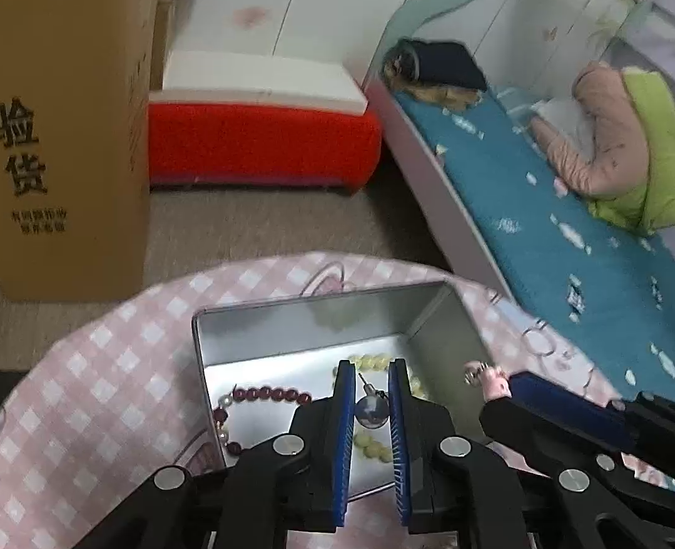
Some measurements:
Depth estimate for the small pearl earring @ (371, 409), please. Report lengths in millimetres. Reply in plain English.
Around 122 millimeters.
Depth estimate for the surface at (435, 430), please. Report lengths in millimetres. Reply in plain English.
Around 85 millimeters.
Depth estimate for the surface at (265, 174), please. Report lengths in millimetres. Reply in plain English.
Around 1253 millimeters.
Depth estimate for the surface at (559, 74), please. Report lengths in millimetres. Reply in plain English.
Around 1516 millimeters.
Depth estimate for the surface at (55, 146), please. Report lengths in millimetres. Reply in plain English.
Around 559 millimeters.
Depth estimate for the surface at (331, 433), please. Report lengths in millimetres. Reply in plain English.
Around 88 millimeters.
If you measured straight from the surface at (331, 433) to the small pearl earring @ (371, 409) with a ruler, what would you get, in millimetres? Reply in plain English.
The distance is about 37 millimeters.
